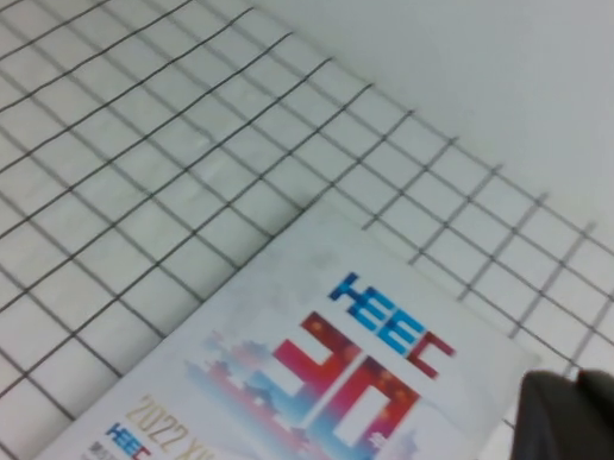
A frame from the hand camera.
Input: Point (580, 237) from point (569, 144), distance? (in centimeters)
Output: 8.7 cm
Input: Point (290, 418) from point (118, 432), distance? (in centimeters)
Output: 11.2 cm
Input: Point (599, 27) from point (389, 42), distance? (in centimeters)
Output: 18.6 cm
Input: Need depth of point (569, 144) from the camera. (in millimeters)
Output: 612 mm
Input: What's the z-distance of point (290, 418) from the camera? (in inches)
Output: 19.0 in
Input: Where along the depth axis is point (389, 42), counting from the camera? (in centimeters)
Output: 65.4 cm
